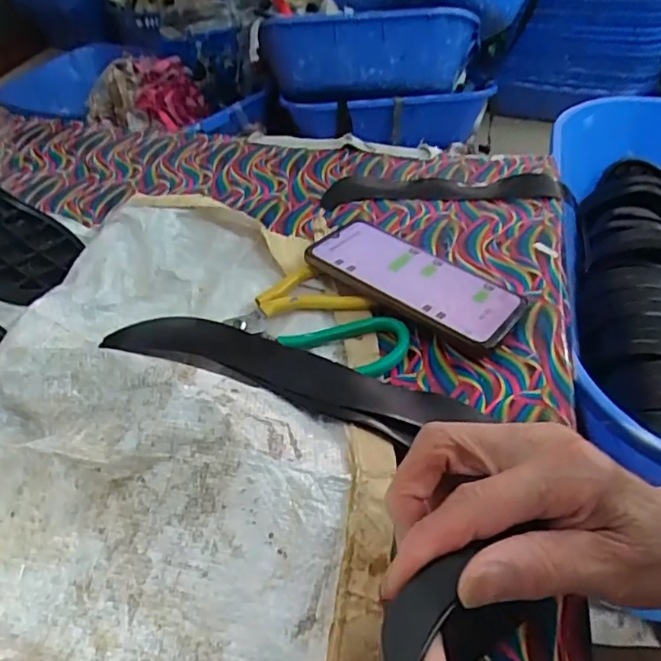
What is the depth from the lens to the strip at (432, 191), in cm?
55.0
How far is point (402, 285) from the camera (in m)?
0.430
